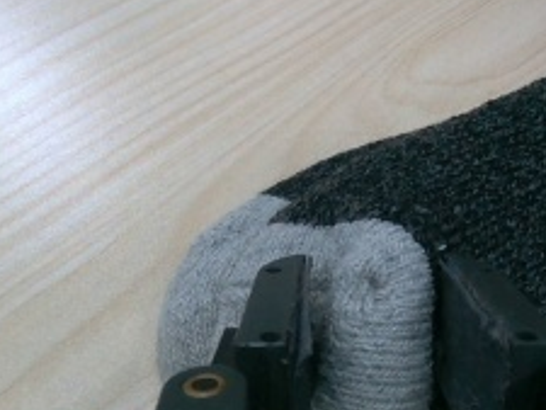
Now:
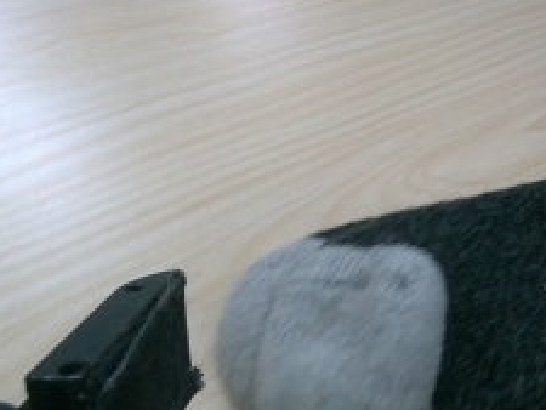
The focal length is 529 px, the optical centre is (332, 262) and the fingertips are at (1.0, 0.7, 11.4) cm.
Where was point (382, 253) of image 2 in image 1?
[346, 235]
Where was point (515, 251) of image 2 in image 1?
[534, 183]
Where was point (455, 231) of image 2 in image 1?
[446, 175]
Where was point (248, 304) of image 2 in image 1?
[189, 306]
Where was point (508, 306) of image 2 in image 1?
[527, 266]
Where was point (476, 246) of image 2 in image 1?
[477, 191]
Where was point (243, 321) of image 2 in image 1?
[185, 331]
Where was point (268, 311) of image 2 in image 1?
[214, 320]
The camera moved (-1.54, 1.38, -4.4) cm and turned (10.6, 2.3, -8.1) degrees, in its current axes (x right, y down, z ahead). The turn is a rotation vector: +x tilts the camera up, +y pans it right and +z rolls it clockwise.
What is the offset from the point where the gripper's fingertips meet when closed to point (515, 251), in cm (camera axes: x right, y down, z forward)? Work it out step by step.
In image 1: (534, 183)
Lens distortion: small
Corrected for the turn = (534, 183) rotated by (-10.6, -2.3, 8.1) degrees = (511, 309)
Shift in y = 309 - 251 = 58 px
Pixels from centre = 309 - 262 = 47 px
Depth = (focal length × move down - pixels from centre × move ahead) / shift = (529 × 1.38 - 47 × (-4.4)) / 58 = (730.02 - (-206.8)) / 58 = 936.82 / 58 = 16.2 cm
Right of the camera = (x - centre x) × depth / focal length = (515 - 332) × 16.2 / 529 = 5.6 cm
Down from the camera = (y - centre y) × depth / focal length = (251 - 262) × 16.2 / 529 = -0.3 cm
From the fingertips = (right, down, depth) - fingertips = (5.6, -0.3, 16.2) - (1.0, 0.7, 11.4) = (4.6, -1.0, 4.8) cm
If I closed now, would that point be between the fingertips? no
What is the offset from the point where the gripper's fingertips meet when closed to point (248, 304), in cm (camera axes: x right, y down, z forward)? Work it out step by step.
In image 1: (189, 306)
Lens distortion: small
Corrected for the turn = (189, 306) rotated by (-10.6, -2.3, 8.1) degrees = (149, 385)
Shift in x = 149 - 248 = -99 px
Pixels from centre = 149 - 332 = -183 px
Depth = (focal length × move right - pixels from centre × move ahead) / shift = (529 × (-1.54) - (-183) × (-4.4)) / (-99) = (-814.66 - 805.2) / (-99) = -1619.86 / (-99) = 16.4 cm
Right of the camera = (x - centre x) × depth / focal length = (248 - 332) × 16.4 / 529 = -2.6 cm
Down from the camera = (y - centre y) × depth / focal length = (304 - 262) × 16.4 / 529 = 1.3 cm
From the fingertips = (right, down, depth) - fingertips = (-2.6, 1.3, 16.4) - (1.0, 0.7, 11.4) = (-3.6, 0.6, 5.0) cm
If I closed now, would that point be between the fingertips? no
